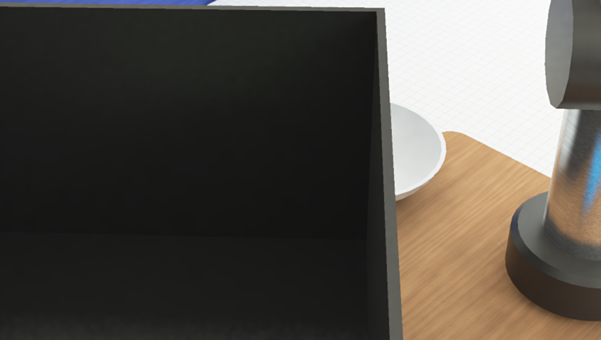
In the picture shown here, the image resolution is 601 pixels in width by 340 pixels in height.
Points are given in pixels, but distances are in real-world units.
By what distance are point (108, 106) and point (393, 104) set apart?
0.229 m

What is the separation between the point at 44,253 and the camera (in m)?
0.620

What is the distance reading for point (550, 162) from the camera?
69.8cm

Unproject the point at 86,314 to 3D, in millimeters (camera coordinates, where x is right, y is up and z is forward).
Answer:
(-128, -86, 578)

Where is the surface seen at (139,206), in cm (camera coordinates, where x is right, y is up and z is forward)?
(-10.3, -2.3, 61.9)

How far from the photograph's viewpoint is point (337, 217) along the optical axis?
0.618 metres

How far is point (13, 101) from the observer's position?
57.3 centimetres

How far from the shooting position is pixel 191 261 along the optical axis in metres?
0.613

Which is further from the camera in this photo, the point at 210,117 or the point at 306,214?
the point at 306,214

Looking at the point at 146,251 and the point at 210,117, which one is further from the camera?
the point at 146,251

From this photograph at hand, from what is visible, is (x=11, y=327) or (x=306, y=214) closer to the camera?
(x=11, y=327)

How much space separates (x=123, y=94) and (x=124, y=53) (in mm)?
28

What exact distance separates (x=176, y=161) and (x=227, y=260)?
2.82 inches

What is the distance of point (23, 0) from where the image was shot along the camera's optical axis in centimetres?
74.3

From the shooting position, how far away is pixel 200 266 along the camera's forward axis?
0.610 m

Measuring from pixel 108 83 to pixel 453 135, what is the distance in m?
0.280

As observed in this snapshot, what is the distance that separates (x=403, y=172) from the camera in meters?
0.683

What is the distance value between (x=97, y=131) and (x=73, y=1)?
23.4cm

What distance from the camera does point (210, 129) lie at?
58.0 centimetres

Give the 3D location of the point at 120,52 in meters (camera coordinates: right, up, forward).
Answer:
(-0.103, 0.067, 0.549)

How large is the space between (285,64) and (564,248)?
0.196m
